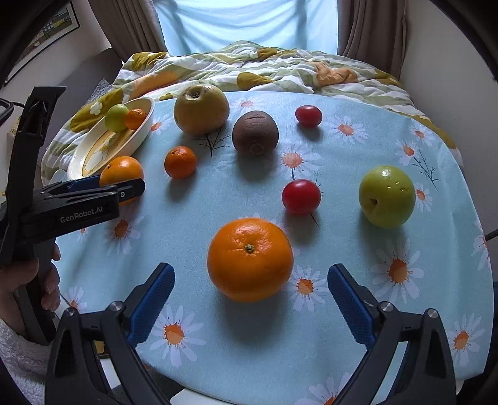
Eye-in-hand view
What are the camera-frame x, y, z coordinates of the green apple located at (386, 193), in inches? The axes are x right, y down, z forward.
(4.0, -0.6, 4.5)
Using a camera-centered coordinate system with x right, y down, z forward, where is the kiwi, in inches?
(0.2, -3.0, 6.9)
